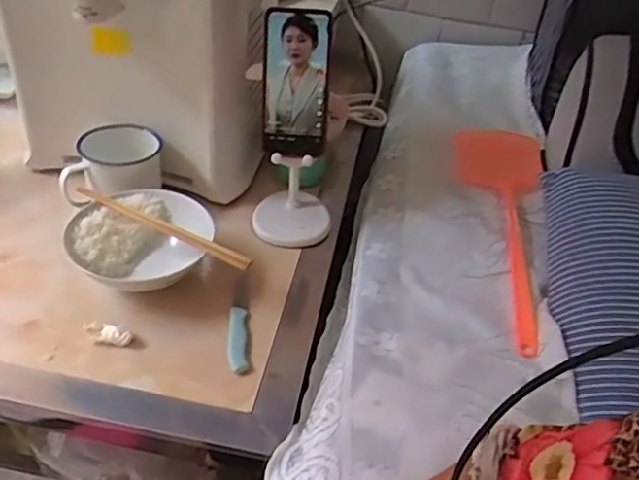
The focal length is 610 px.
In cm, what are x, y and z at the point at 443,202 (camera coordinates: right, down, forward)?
(17.0, -5.1, 83.6)

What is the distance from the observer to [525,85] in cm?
105.0

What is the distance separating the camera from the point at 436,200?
2.756 ft

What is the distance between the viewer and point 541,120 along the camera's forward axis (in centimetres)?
97.3

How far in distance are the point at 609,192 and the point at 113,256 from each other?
1.929 ft

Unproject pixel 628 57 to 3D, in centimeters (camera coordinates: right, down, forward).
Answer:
(42.8, -25.2, 84.5)

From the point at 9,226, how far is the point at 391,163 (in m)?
0.521

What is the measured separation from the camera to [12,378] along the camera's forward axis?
1.869 ft

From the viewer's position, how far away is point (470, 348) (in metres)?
0.629

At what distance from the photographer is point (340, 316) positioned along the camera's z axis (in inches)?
29.40

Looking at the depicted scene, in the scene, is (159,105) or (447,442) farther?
(159,105)

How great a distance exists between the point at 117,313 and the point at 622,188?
0.607m

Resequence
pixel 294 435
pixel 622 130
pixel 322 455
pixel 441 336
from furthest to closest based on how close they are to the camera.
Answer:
pixel 622 130
pixel 441 336
pixel 294 435
pixel 322 455

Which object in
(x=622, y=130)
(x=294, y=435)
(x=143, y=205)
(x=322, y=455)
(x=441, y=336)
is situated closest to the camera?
(x=322, y=455)

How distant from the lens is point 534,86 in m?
1.032

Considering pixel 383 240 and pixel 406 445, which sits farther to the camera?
pixel 383 240

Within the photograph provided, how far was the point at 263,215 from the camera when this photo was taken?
771 millimetres

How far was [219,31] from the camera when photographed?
68.4cm

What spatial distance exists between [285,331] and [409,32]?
61.0 centimetres

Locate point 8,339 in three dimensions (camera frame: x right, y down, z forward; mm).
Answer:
(-312, 100, 612)

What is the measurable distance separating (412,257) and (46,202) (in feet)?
1.510

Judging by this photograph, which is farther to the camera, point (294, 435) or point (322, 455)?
point (294, 435)

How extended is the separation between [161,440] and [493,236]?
0.481 m
